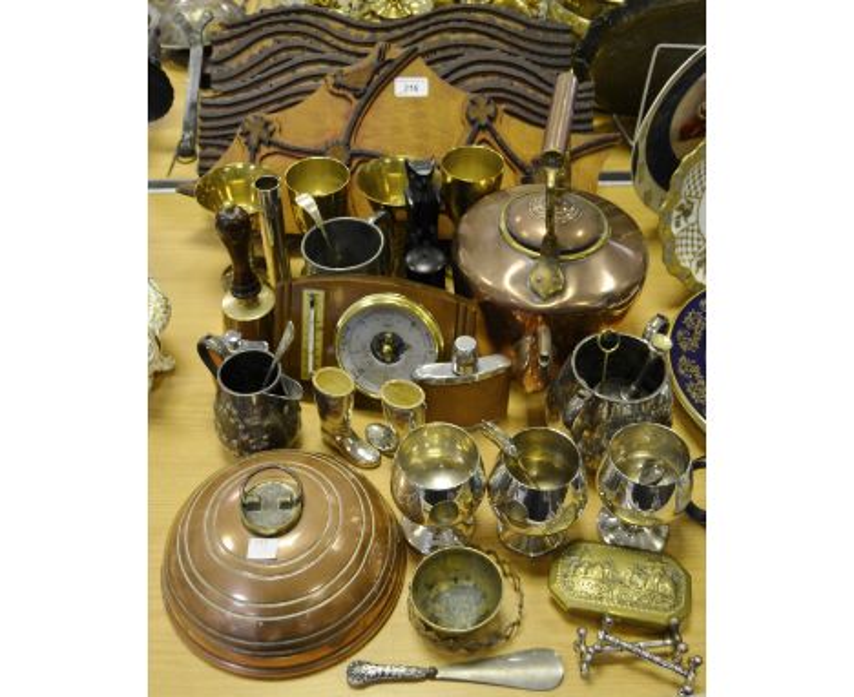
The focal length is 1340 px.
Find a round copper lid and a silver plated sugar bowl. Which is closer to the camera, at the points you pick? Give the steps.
Round copper lid: at (283, 570), depth: about 120.0 cm
Silver plated sugar bowl: at (612, 387), depth: about 137.0 cm
Compare the depths: 120.0 < 137.0
Answer: round copper lid
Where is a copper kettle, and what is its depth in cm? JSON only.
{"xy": [548, 258], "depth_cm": 133.7}
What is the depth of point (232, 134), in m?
1.618
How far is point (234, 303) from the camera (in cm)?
142.3
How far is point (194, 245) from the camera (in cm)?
160.7
